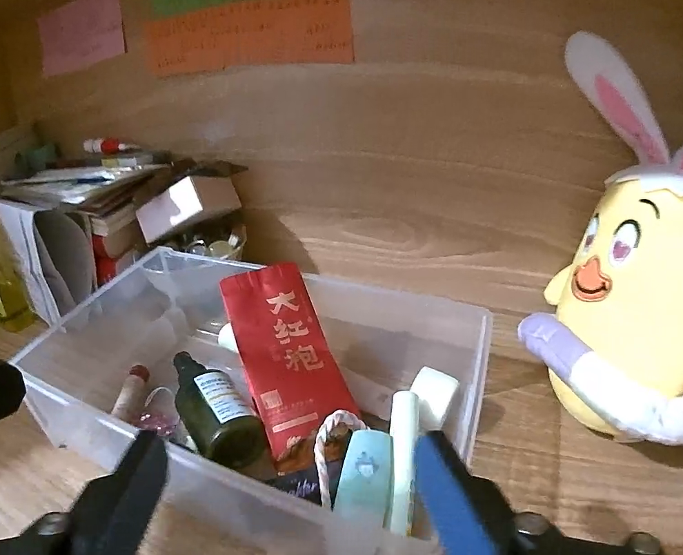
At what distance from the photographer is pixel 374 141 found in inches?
13.80

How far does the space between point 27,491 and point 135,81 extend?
39.8 cm

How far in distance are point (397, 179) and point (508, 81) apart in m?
0.130

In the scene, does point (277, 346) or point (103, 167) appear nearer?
point (277, 346)

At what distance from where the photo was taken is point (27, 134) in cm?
42.5

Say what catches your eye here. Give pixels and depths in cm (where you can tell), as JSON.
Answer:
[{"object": "red tea pouch", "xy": [290, 356], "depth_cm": 25.6}, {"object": "yellow bunny-eared plush", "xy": [655, 301]}, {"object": "dark green bottle", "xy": [221, 415], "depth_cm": 21.7}, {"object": "clear plastic bin", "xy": [103, 301]}]

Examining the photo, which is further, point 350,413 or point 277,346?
point 277,346

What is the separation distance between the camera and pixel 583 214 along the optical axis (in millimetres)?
317

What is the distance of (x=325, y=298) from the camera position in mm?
289

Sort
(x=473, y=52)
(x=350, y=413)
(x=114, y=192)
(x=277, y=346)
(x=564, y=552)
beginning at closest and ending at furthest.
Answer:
(x=564, y=552) < (x=350, y=413) < (x=277, y=346) < (x=473, y=52) < (x=114, y=192)

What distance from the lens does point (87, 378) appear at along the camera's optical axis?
0.255 m

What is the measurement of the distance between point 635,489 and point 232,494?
256mm

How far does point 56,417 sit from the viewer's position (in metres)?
0.206

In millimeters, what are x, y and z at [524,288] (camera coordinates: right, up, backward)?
(168, -7, -366)

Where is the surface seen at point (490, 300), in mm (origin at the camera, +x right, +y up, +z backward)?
(140, -19, -382)

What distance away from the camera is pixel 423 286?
0.398 m

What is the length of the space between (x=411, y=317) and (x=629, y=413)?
0.492 ft

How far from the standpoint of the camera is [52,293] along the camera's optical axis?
321 mm
